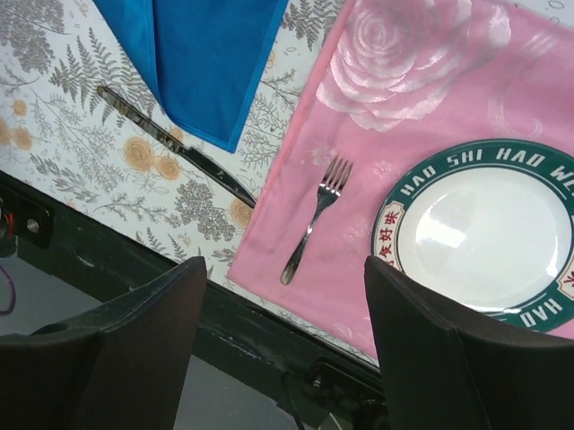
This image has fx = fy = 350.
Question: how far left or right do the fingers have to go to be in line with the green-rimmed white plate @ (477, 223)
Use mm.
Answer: Right 178 mm

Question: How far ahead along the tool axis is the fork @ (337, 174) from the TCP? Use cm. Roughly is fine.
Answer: ~18 cm

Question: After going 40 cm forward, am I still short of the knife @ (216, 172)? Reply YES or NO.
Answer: NO

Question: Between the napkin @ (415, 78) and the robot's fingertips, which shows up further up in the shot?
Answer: The napkin @ (415, 78)

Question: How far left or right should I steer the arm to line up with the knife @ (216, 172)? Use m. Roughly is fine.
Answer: Left 0.08 m

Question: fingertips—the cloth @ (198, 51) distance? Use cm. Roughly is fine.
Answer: ~29 cm

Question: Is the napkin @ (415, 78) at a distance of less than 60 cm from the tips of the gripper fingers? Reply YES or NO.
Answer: YES

